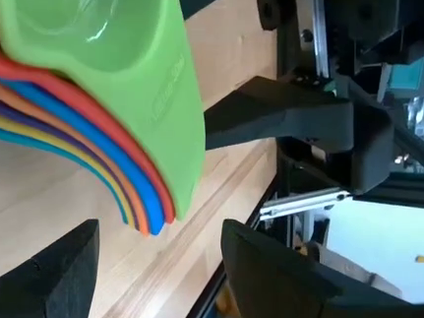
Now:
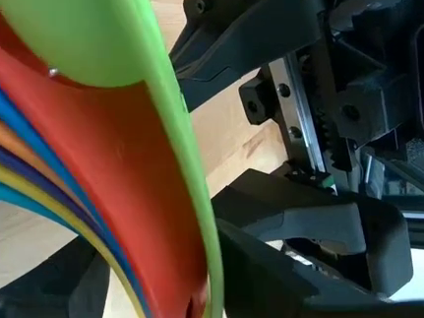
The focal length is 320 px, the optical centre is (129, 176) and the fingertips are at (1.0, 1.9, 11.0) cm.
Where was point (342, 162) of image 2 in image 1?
[346, 67]
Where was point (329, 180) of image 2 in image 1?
[330, 85]
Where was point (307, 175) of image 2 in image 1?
[311, 81]
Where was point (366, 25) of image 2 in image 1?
out of view
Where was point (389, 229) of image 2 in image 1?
[377, 129]
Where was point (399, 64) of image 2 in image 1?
out of view
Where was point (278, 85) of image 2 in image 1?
out of view
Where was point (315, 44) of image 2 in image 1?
out of view
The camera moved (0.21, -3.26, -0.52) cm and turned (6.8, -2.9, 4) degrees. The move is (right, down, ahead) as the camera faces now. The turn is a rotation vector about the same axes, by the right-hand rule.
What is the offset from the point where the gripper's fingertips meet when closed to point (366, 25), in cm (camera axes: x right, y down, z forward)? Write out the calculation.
Match in image 1: out of view, so can't triangulate
Depth by eye ~ 10.5 cm
Right of the camera = (x - centre x) * depth / focal length = (366 - 129) * 10.5 / 320 = 7.8 cm
Down from the camera = (y - centre y) * depth / focal length = (25 - 176) * 10.5 / 320 = -5.0 cm
From the fingertips = (right, down, depth) - fingertips = (7.8, -5.0, 10.5) - (1.0, 1.9, 11.0) = (6.8, -6.9, -0.5) cm
Between the fingers? no
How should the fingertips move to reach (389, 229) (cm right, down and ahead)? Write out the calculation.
Match in image 1: (377, 129)
Lens distortion: small
Corrected for the turn = (377, 129) rotated by (-6.8, 2.9, -4) degrees = (398, 148)
Shift in y = 148 - 229 = -81 px
Pixels from centre = 148 - 176 = -28 px
Depth = (focal length * move down - pixels from centre * move ahead) / shift = (320 * (-3.26) - (-28) * (-0.52)) / (-81) = (-1043.2 - 14.56) / (-81) = -1057.76 / (-81) = 13.1 cm
Right of the camera = (x - centre x) * depth / focal length = (389 - 129) * 13.1 / 320 = 10.6 cm
Down from the camera = (y - centre y) * depth / focal length = (229 - 176) * 13.1 / 320 = 2.2 cm
From the fingertips = (right, down, depth) - fingertips = (10.6, 2.2, 13.1) - (1.0, 1.9, 11.0) = (9.6, 0.3, 2.1) cm
Between the fingers? no
